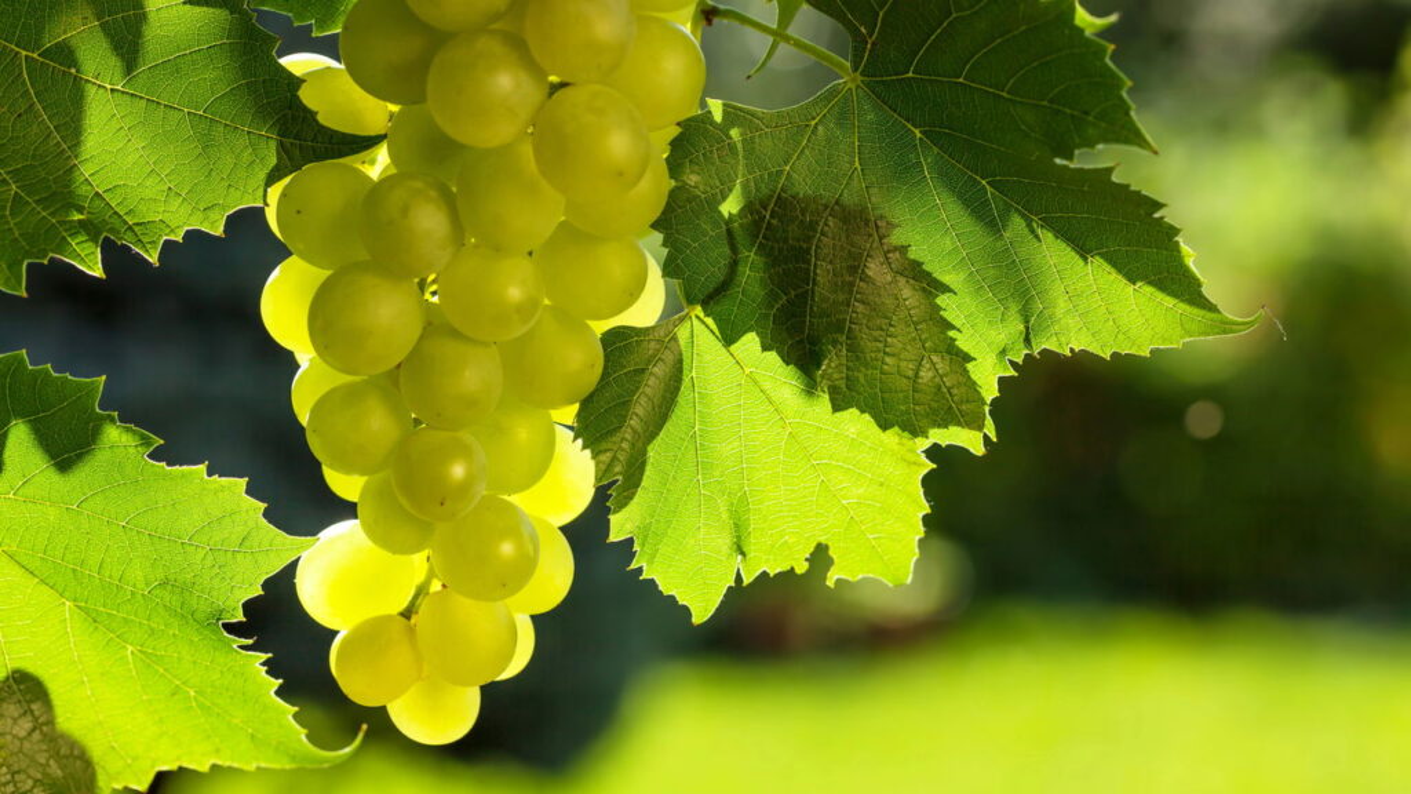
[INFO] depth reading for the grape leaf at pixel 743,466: 0.326 m
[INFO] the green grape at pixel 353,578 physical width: 0.018 m
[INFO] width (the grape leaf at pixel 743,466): 0.056 m
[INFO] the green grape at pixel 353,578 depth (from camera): 0.292 m
